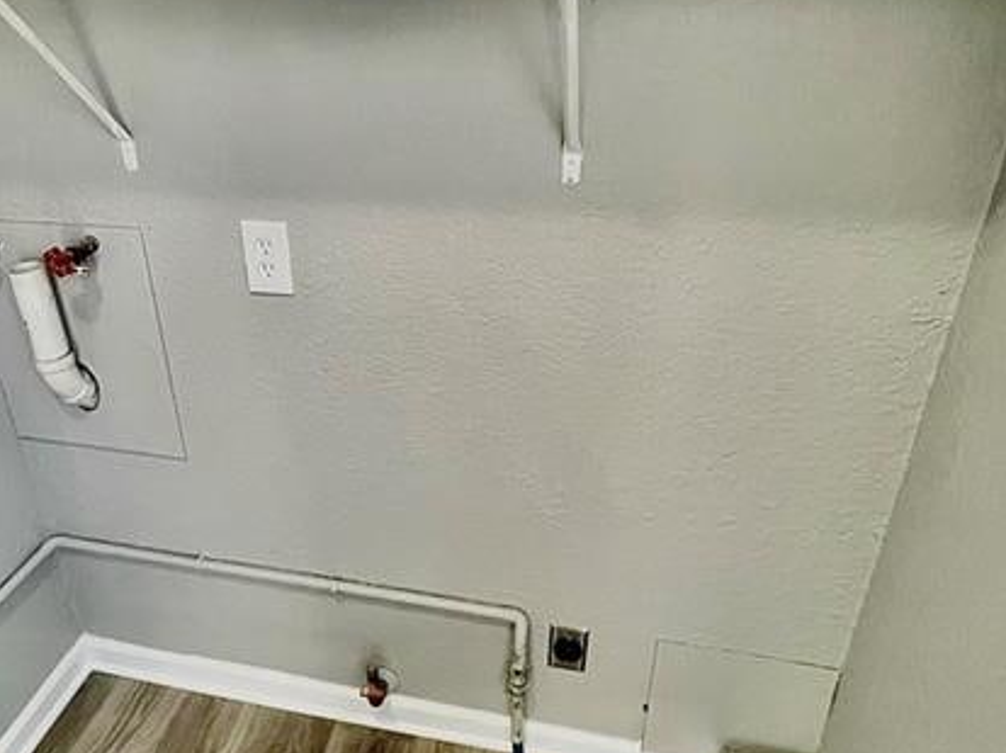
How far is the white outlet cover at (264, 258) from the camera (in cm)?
123.0
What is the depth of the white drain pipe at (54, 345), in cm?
133.6
